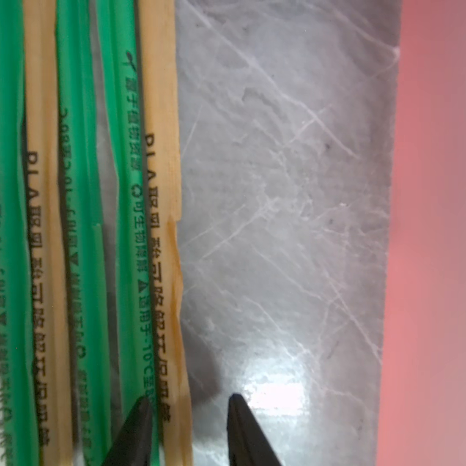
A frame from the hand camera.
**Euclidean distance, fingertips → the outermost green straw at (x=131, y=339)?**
1.2 inches

